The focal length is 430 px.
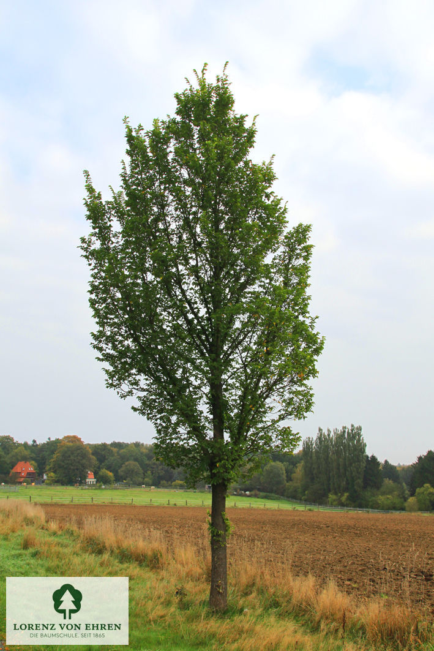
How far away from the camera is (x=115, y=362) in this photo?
904cm

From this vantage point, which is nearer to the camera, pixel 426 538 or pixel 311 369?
pixel 311 369

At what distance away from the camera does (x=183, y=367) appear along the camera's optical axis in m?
8.78

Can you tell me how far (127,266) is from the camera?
881 cm

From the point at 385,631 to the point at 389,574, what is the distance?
4.13m

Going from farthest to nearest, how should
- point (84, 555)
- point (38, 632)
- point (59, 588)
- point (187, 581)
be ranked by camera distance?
point (84, 555) → point (187, 581) → point (59, 588) → point (38, 632)

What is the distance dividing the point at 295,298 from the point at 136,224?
3.63 meters

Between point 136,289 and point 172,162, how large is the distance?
2.97m

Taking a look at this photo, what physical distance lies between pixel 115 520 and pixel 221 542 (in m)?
20.0

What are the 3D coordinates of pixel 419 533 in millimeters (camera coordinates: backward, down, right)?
(-31188, 15192, 14789)

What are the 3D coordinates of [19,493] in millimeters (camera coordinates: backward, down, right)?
(-66125, 26130, -30690)

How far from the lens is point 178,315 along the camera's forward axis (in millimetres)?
9078

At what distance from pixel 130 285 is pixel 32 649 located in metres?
5.97

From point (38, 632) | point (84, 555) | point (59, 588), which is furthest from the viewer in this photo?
point (84, 555)

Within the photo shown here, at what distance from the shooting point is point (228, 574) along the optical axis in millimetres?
11453

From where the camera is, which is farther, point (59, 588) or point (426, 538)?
point (426, 538)

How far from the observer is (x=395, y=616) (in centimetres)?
804

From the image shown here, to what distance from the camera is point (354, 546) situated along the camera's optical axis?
2173 cm

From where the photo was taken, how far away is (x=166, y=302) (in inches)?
353

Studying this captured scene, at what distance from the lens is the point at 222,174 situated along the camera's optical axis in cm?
880

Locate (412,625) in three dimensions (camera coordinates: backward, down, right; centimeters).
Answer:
(-761, 536, 350)

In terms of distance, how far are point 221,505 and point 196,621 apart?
204 centimetres
